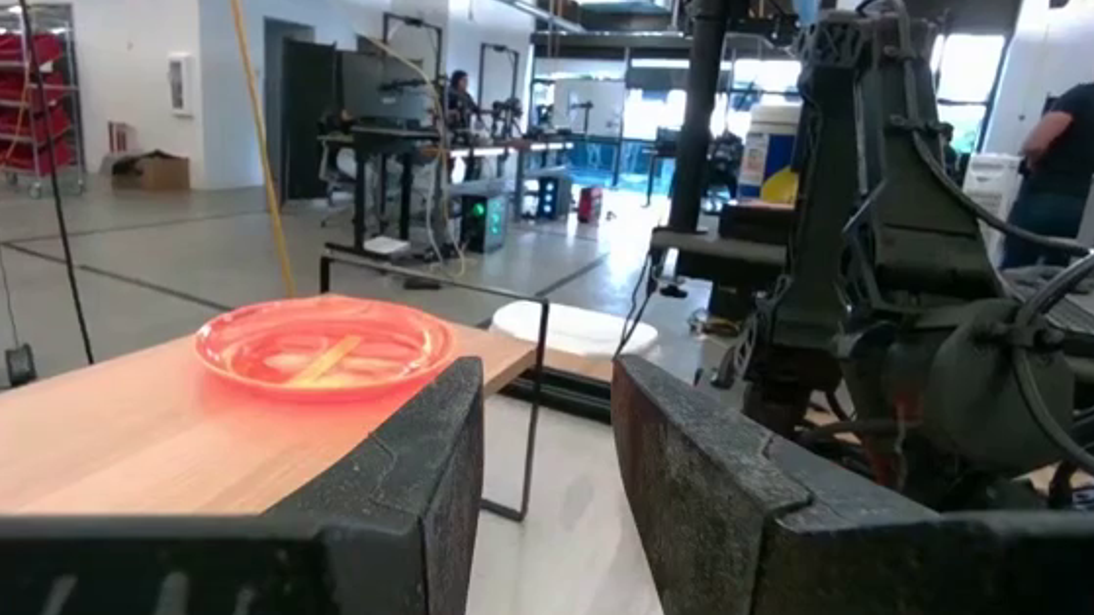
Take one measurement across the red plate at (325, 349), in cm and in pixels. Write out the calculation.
Physical size ≈ 15.1 cm
Edge pixels: (196, 348), (453, 348)
Apparent size = 453 - 196 = 257 px
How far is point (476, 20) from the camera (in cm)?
505.6
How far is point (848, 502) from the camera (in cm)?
5.9
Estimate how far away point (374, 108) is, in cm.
424.1
